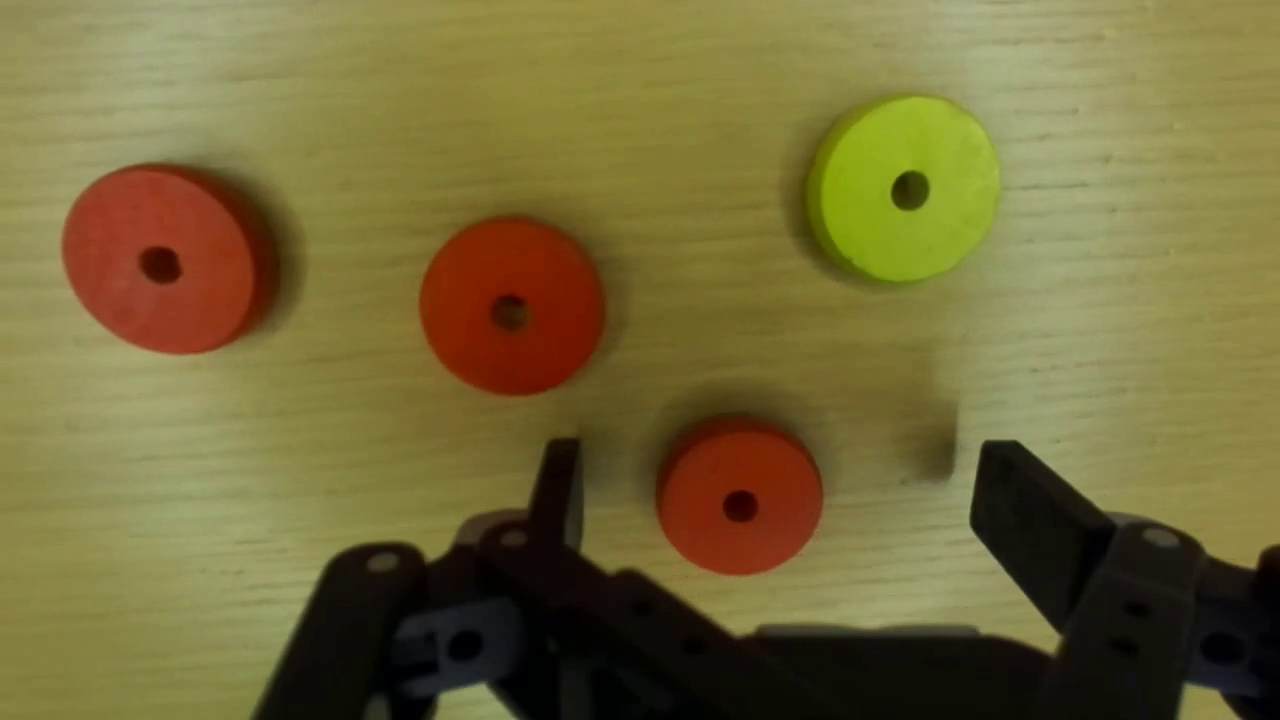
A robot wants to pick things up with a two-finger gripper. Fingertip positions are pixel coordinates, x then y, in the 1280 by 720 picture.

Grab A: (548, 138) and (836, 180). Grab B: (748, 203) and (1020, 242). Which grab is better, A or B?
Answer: B

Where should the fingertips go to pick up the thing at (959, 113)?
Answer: [[862, 326], [929, 42]]

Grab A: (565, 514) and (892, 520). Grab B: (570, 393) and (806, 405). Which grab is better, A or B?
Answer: A

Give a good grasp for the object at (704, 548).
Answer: [[614, 528], [858, 444]]

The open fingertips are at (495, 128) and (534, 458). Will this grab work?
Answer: Yes

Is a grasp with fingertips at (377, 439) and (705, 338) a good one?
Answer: No

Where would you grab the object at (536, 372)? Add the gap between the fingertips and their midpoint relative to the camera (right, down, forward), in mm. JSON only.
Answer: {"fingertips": [[387, 227], [635, 373]], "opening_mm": 59, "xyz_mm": [-27, -13, 153]}

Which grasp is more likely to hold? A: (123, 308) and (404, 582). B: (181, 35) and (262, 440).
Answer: B

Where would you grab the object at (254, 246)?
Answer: [[122, 108], [242, 390]]

